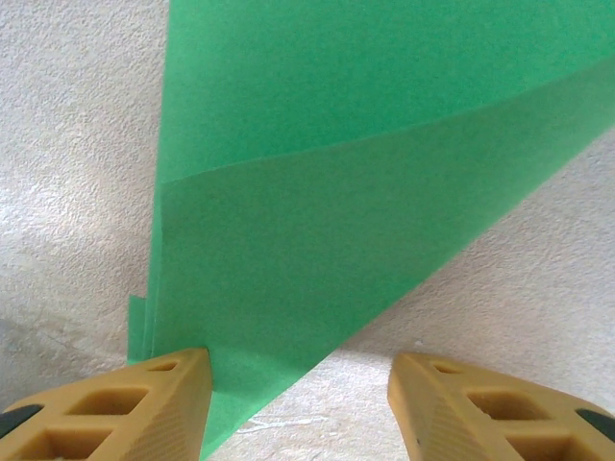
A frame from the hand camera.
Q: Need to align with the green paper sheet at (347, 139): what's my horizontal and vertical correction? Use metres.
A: Right: 0.007m; up: 0.056m.
